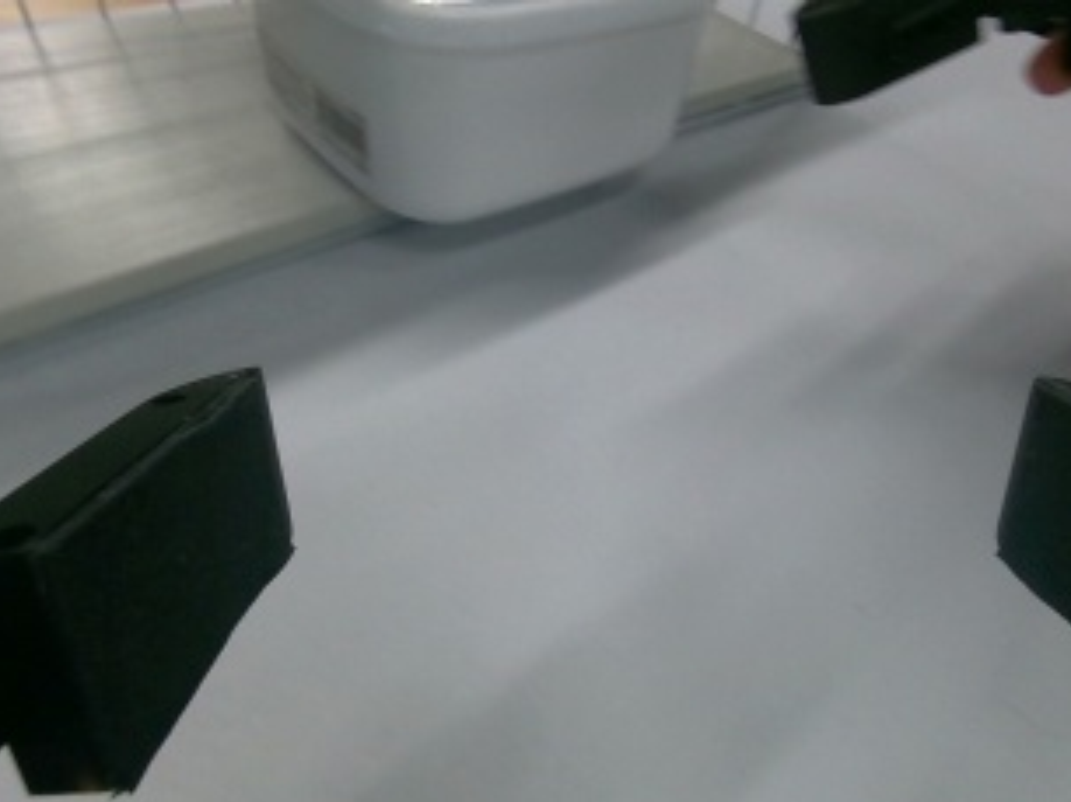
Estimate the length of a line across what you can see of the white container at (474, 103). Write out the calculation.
Actual size ~ 12.7 cm
Edges: (281, 110), (677, 110)
Apparent size = 677 - 281 = 396 px
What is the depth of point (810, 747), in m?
0.151
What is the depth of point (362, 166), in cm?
21.9
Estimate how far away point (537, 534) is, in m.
0.176
